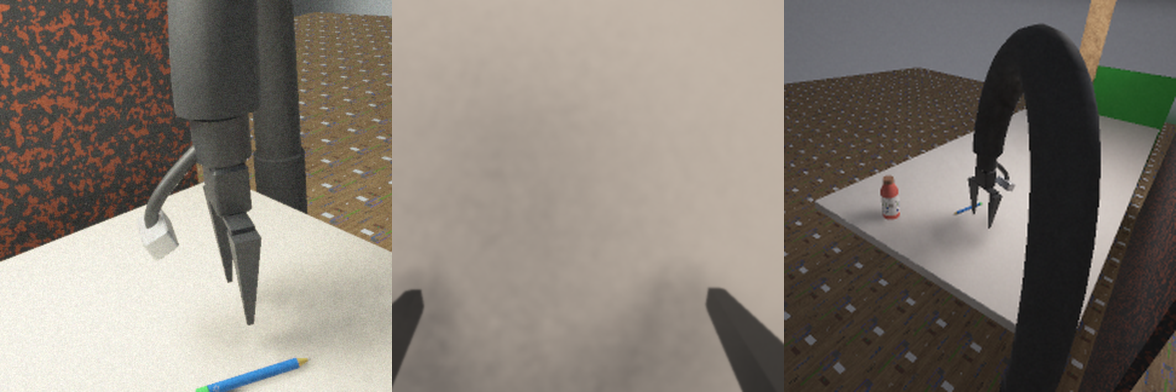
Operator: Say the depth of the point at column 445, row 308.
Robot: 13.8 cm.
Operator: What's the depth of the point at column 442, row 157 in this frame?
Robot: 11.8 cm.
Operator: How far away from the viewer does the point at column 442, row 293 sit?
Robot: 13.5 cm.
Operator: Quick one: depth of the point at column 662, row 294?
Robot: 14.3 cm.
Operator: What is the depth value of the point at column 542, row 338?
Robot: 14.6 cm.
Operator: How much distance separates the camera from the point at column 642, row 276?
Robot: 14.0 cm.
Operator: depth of the point at column 588, row 129
Robot: 11.9 cm.
Operator: Work out how far the point at column 442, row 293 is from the point at column 662, row 294.
Robot: 7.3 cm.
